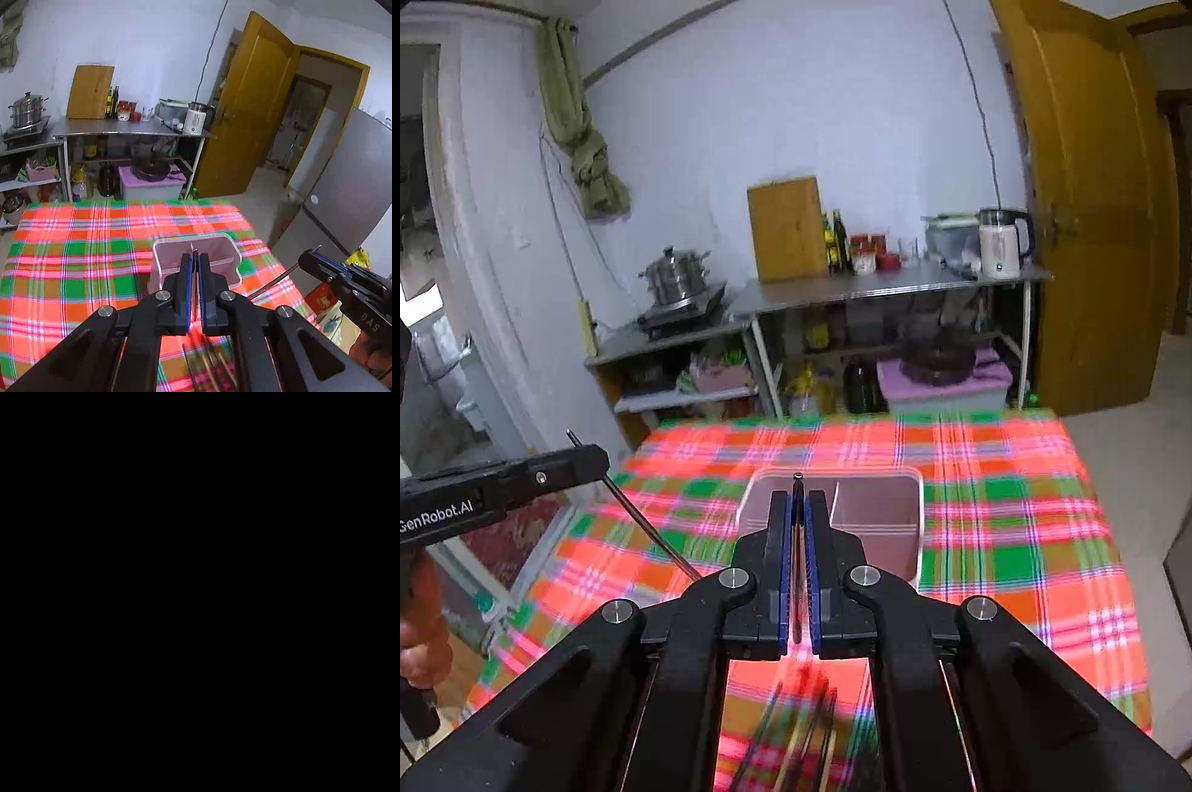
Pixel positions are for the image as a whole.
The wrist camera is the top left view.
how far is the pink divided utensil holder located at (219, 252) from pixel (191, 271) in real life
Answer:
26.8 centimetres.
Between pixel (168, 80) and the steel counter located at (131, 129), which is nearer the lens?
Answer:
The steel counter located at (131, 129).
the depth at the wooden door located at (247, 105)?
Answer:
150.8 centimetres.
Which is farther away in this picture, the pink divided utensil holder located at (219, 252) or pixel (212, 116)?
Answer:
Pixel (212, 116).
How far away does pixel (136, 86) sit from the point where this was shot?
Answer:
129.0 centimetres.
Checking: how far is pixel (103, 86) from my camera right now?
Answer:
110.8 centimetres.
